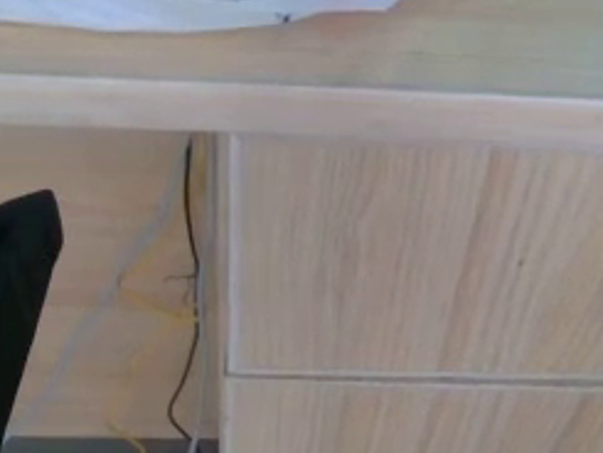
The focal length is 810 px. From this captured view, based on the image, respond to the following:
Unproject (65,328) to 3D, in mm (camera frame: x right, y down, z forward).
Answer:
(-308, 135, 1079)

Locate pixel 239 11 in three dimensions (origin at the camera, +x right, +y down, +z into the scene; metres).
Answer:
(-0.020, -0.070, 0.270)

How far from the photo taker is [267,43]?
27.5 cm

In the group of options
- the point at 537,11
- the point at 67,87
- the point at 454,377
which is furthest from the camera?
the point at 454,377

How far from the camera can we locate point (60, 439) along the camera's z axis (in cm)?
123.7

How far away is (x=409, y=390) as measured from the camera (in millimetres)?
358

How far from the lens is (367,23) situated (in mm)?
291

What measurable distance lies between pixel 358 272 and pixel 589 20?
12.7 cm

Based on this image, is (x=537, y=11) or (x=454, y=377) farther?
(x=454, y=377)

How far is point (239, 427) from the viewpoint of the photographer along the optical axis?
376 millimetres

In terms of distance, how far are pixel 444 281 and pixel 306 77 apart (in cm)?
10.0

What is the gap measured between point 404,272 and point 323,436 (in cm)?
11.4

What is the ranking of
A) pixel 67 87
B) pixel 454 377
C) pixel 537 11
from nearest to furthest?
pixel 67 87, pixel 537 11, pixel 454 377

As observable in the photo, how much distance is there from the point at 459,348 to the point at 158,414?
934 millimetres

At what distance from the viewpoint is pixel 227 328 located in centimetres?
33.3

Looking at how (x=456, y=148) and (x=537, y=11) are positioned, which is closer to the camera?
(x=456, y=148)

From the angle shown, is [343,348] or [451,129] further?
[343,348]

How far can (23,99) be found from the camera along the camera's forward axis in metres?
0.252

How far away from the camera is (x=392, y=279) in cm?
31.0

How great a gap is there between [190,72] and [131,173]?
0.677m

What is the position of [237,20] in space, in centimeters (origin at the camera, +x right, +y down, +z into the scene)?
(-2.1, -6.8, 27.4)

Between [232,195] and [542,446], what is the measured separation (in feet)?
0.688

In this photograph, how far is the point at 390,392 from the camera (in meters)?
0.358
